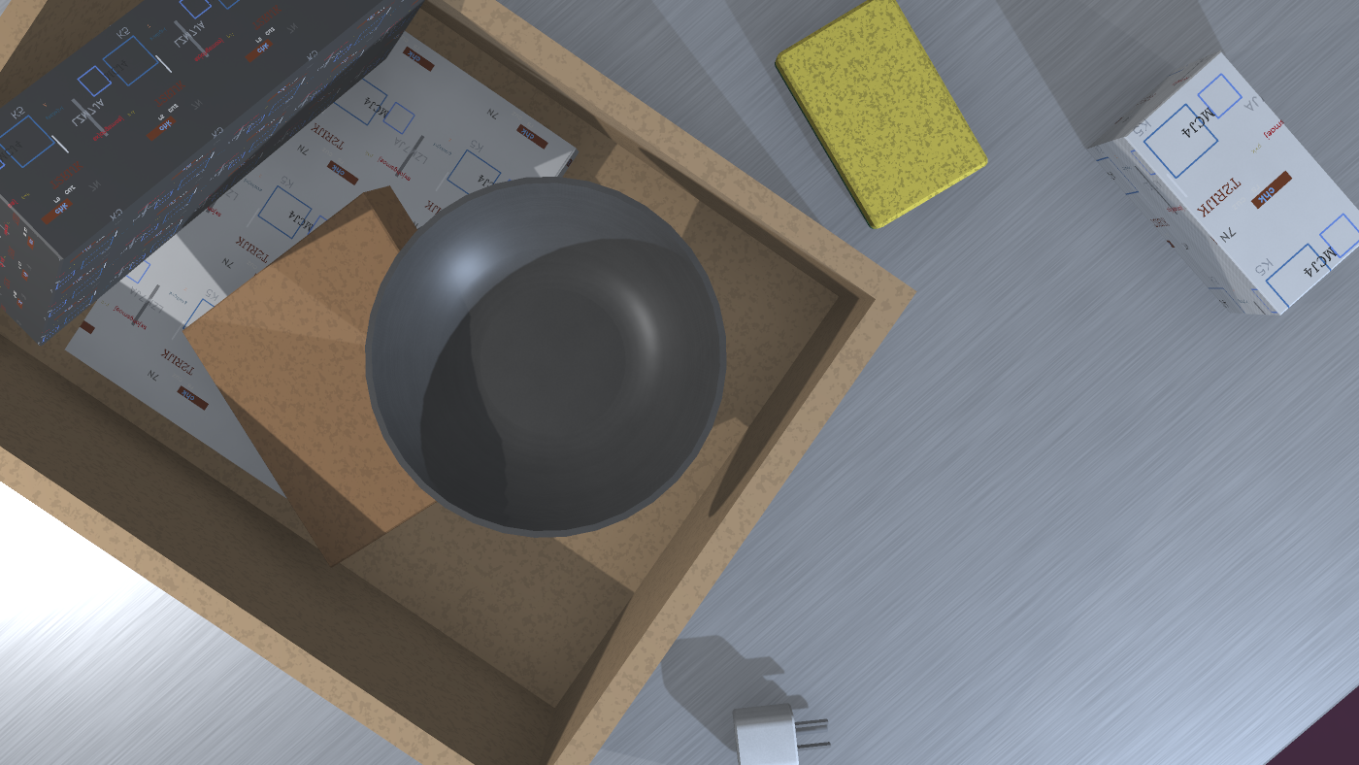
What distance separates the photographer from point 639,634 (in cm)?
77.1

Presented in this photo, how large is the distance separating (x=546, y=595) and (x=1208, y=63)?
44.1cm

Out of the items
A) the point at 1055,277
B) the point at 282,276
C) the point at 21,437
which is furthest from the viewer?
the point at 1055,277

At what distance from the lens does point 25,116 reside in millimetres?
640

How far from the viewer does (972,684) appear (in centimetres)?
92.7

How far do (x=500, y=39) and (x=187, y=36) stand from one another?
0.136 m

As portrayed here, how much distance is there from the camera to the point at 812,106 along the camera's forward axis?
2.895 ft

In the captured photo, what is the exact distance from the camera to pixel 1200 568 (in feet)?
3.032

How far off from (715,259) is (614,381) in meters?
0.138

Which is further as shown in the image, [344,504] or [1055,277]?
[1055,277]

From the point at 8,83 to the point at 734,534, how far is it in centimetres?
38.2

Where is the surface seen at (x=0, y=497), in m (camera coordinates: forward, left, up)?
(0.920, 0.371, -0.063)

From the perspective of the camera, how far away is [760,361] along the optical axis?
2.998 feet

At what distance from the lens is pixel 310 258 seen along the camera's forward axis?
823mm

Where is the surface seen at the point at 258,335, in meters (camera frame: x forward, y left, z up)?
(0.845, 0.211, 0.024)

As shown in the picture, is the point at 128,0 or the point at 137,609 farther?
the point at 137,609

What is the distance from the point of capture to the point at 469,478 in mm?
779
